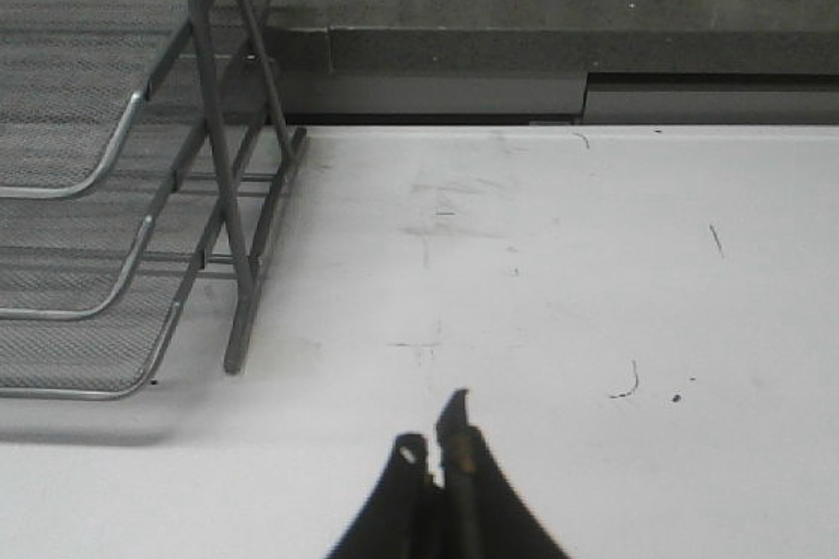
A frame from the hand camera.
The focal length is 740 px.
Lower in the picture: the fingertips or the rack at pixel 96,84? the fingertips
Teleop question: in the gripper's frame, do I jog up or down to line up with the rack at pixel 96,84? up
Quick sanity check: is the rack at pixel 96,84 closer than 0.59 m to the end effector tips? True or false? true
